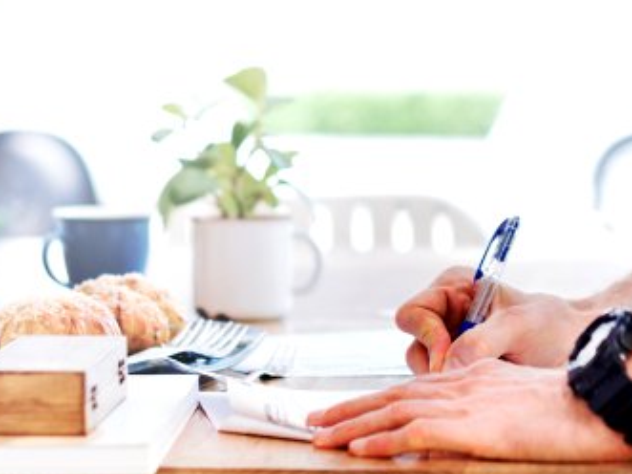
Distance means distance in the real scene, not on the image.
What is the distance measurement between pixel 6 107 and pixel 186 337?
5.68m

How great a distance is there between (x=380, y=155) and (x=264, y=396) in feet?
24.3

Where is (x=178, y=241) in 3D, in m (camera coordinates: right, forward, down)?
(-0.27, 2.88, 0.01)

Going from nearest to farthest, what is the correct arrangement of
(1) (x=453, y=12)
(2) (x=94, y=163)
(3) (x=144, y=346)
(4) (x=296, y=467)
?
(4) (x=296, y=467)
(3) (x=144, y=346)
(2) (x=94, y=163)
(1) (x=453, y=12)

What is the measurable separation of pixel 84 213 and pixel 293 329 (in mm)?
343

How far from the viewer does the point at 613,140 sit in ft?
21.4

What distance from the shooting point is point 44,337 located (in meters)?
0.99

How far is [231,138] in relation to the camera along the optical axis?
5.53 feet

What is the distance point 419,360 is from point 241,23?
7680 mm

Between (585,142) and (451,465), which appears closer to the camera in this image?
(451,465)

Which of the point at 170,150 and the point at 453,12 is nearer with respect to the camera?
the point at 170,150

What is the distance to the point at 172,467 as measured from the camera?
885 mm

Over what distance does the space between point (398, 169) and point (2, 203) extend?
344 centimetres

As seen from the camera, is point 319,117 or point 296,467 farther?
point 319,117

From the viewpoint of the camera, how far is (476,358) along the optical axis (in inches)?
44.4

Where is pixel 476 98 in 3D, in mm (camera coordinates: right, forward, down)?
(1286, 11589, -1110)

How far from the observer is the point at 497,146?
22.2 ft

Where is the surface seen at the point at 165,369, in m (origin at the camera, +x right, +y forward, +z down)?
(-0.13, 1.22, 0.11)

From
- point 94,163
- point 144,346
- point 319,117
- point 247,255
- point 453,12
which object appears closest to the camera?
point 144,346

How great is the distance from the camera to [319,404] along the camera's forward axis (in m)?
1.07

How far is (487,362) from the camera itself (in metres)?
1.02

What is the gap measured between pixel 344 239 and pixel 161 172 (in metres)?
3.38

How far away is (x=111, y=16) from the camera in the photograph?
7929mm
